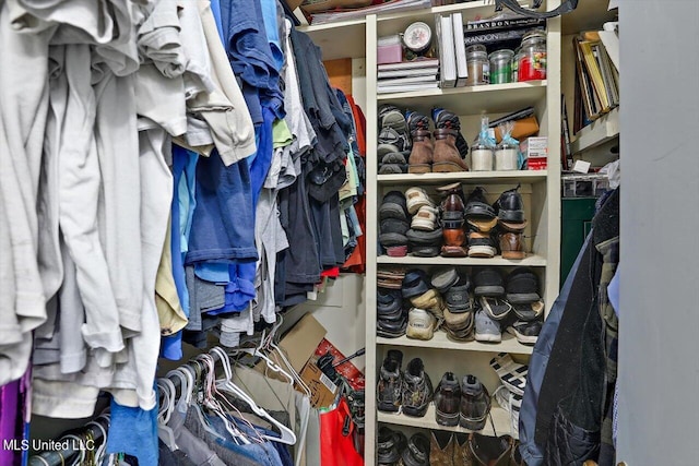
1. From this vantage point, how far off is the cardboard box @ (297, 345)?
Around 1.57 m.
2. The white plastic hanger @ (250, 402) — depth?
1.06 m.
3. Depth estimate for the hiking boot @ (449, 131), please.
Somewhere near 1.42 m.
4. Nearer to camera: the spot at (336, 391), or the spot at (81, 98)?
The spot at (81, 98), by the look of it.
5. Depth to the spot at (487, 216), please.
The camera is 1.38 m from the spot at (487, 216).
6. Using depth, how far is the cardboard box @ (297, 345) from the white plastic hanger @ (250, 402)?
Looks like 0.51 m.
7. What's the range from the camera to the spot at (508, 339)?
Its depth is about 1.39 m.
